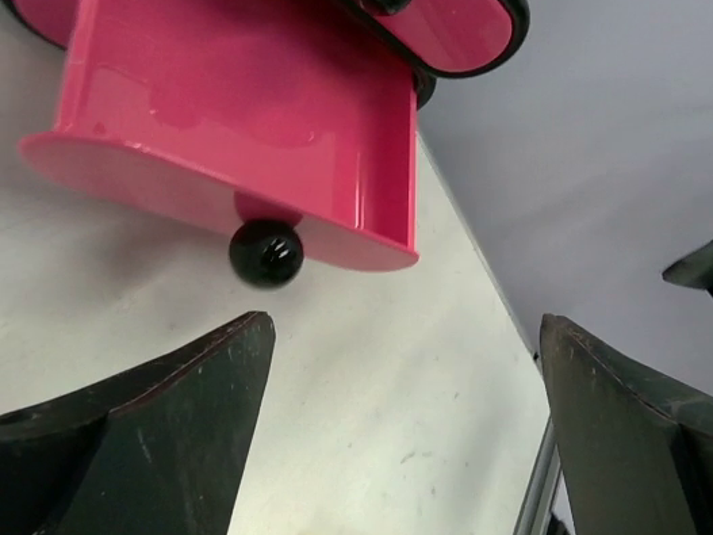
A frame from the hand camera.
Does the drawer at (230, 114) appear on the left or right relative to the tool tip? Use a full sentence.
In the photo, the drawer at (230, 114) is found to the left of the gripper.
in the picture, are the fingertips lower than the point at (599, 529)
No.
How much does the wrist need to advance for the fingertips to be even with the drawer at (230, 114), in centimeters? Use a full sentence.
The along-axis distance from the fingertips to the drawer at (230, 114) works out to 12.3 centimeters.
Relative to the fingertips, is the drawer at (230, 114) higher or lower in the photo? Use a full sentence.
In the photo, the drawer at (230, 114) appears higher than the fingertips.
